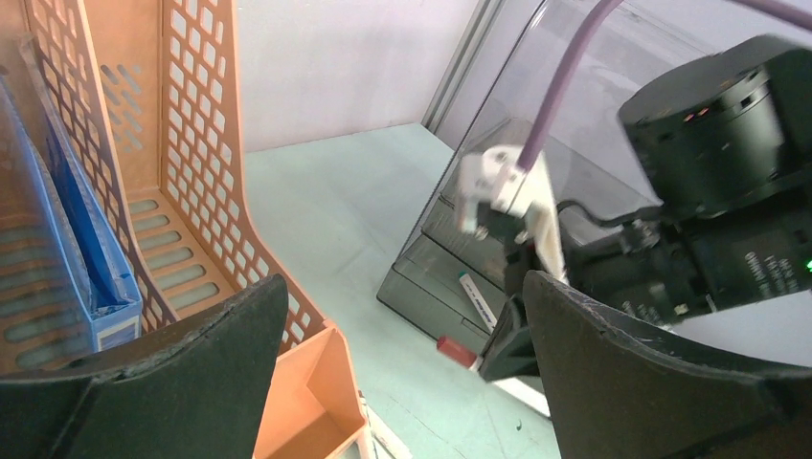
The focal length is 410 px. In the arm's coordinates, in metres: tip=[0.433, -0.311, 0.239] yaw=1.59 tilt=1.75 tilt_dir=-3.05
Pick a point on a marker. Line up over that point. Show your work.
Marker: at (483, 310)
Spot straight below the gripper: below the picture
Gap right in the picture ≈ 0.175 m
Gap up in the picture ≈ 0.198 m
Picture right, in the arm's axes = (cos(yaw), sin(yaw)) = (cos(1.59), sin(1.59)) = (-0.019, 1.000)
Picture up, in the arm's axes = (-sin(yaw), cos(yaw)) = (-1.000, -0.019)
Move = gap right * picture right + gap up * picture up = 0.175 * (-0.019, 1.000) + 0.198 * (-1.000, -0.019) = (-0.201, 0.171) m
New position = tip + move = (0.433, -0.311) + (-0.201, 0.171) = (0.232, -0.140) m
Distance to move = sqrt((-0.201)^2 + 0.171^2) = 0.264 m
Lined up already (within 0.02 m)? 0.264 >= 0.02, so no
